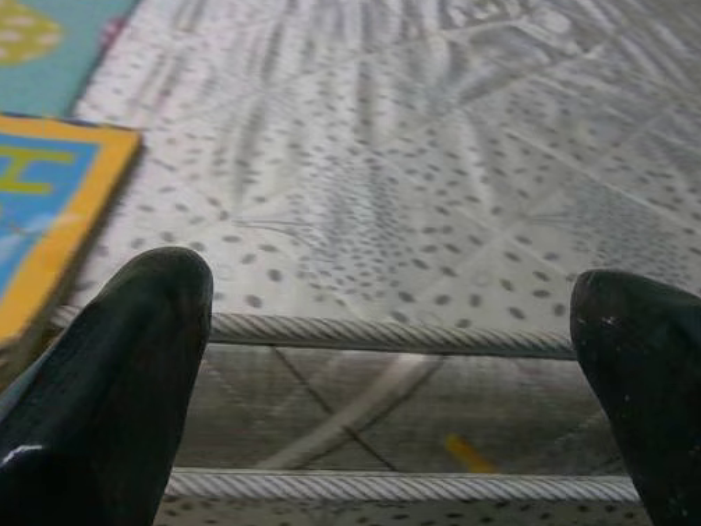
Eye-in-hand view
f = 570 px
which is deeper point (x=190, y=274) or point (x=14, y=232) Point (x=14, y=232)
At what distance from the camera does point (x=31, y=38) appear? Roughly 396 mm
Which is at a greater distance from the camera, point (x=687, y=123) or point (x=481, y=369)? Point (x=687, y=123)
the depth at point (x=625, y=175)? Roughly 364 mm
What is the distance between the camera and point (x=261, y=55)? Roughly 426 mm
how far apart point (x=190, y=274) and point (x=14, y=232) Roughly 197 mm
